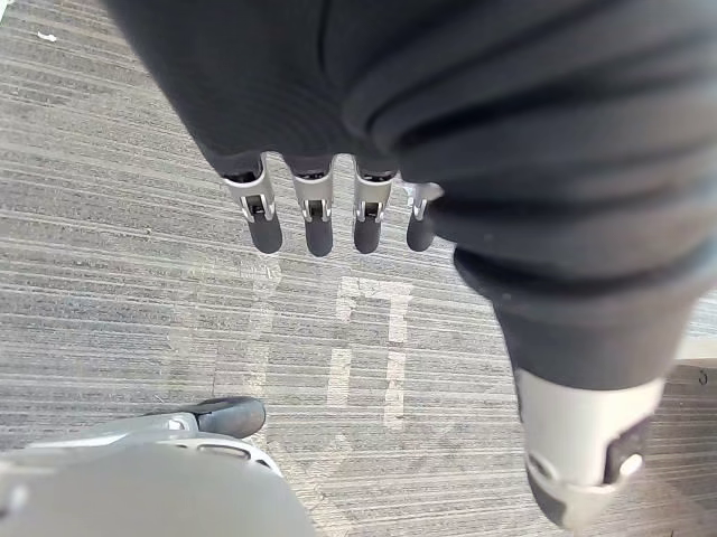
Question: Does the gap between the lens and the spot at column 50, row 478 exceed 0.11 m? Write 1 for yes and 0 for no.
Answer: 1

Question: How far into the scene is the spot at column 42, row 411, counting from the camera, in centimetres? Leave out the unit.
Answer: 47.4

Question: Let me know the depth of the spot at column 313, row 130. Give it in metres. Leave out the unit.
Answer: 0.079

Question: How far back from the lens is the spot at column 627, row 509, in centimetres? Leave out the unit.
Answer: 82.5

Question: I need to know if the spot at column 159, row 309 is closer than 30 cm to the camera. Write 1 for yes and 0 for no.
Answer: 0

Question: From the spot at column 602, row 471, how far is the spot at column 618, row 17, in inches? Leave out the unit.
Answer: 3.4

